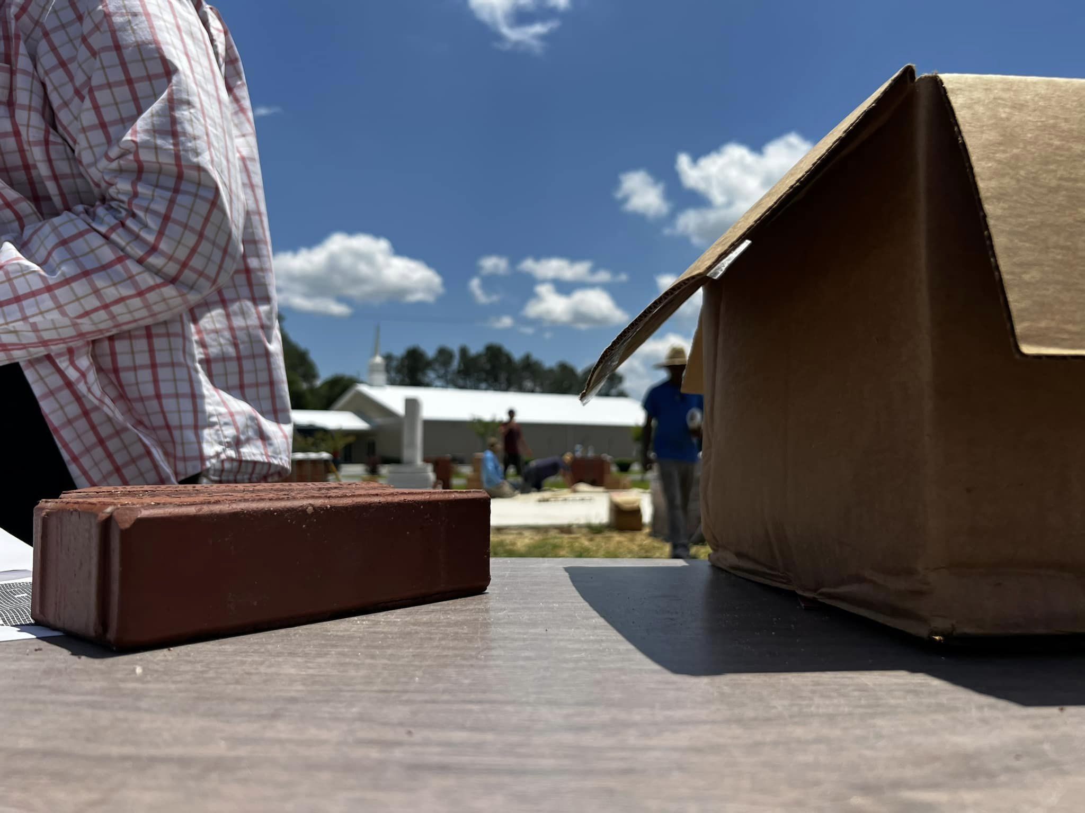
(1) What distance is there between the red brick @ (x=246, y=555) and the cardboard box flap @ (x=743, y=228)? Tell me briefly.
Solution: Around 9.8 inches.
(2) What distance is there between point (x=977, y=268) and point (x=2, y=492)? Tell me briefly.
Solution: Around 16.9 inches.
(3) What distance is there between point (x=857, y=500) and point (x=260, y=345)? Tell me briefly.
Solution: Around 10.6 inches.
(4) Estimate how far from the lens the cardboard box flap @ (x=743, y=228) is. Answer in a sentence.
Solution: The camera is 16.8 inches from the cardboard box flap @ (x=743, y=228).
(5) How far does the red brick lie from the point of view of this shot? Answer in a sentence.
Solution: The depth is 16.7 inches.
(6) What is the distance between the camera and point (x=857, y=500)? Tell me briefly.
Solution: 16.9 inches, roughly.
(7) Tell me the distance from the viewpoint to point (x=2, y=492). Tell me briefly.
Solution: Maybe 17.6 inches.
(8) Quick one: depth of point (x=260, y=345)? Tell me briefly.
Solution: 17.9 inches.
